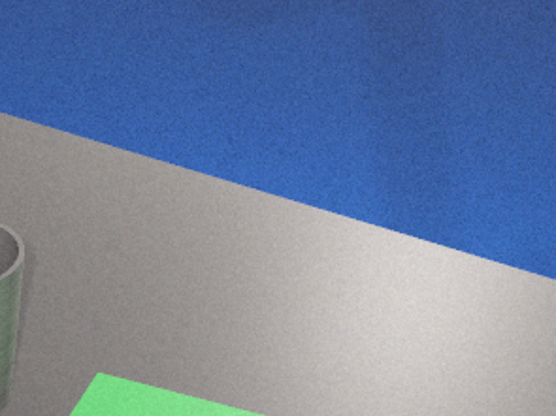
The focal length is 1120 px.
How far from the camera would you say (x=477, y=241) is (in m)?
2.373

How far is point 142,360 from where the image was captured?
2.099 feet

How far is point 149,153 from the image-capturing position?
8.490 feet

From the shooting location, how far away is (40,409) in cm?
59.3
